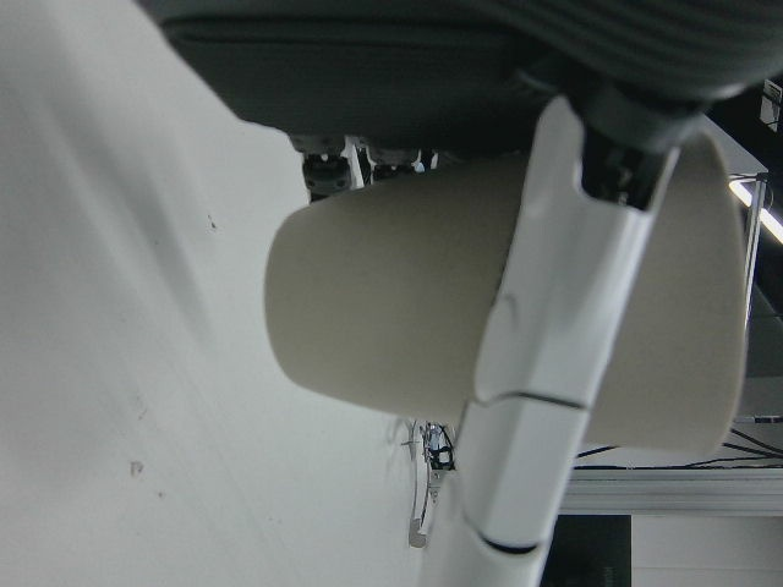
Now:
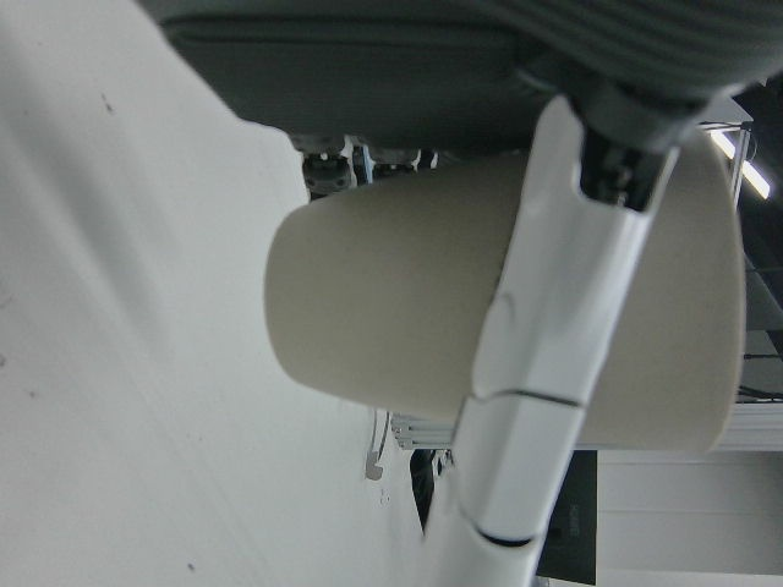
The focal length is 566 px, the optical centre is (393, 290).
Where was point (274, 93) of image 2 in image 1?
on the gripper
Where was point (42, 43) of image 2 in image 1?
[165, 183]
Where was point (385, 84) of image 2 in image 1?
on the gripper
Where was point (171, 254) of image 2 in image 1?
[255, 351]
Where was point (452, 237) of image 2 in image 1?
moved
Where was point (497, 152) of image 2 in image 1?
on the gripper
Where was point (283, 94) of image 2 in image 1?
on the gripper
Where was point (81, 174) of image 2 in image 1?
[191, 291]
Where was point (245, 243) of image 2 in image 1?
hidden
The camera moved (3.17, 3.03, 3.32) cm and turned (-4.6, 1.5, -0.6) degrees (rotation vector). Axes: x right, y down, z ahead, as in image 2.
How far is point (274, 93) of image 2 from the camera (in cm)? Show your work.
Match in image 1: it moves with the camera, so can't triangulate
Depth by eye ≈ 8.5 cm
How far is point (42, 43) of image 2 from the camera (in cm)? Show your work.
Match in image 1: (165, 183)
Lens distortion: small
Without the rotation = (165, 183) rotated by (4.6, -1.5, 0.6) degrees = (144, 131)
Shift in x = 144 - 42 = 102 px
Pixels from centre = 144 - 393 = -249 px
Depth = (focal length * move right - pixels from centre * move ahead) / shift = (566 * 3.17 - (-249) * 3.32) / 102 = (1794.22 - (-826.68)) / 102 = 2620.9 / 102 = 25.7 cm
